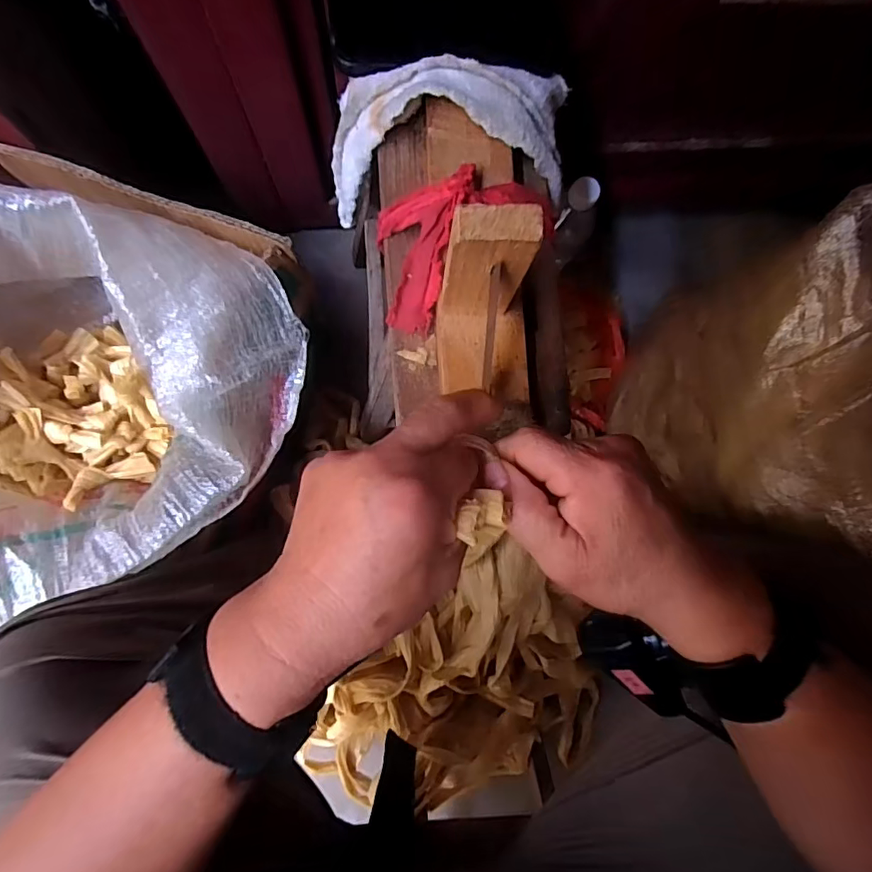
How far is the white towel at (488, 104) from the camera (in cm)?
37.2
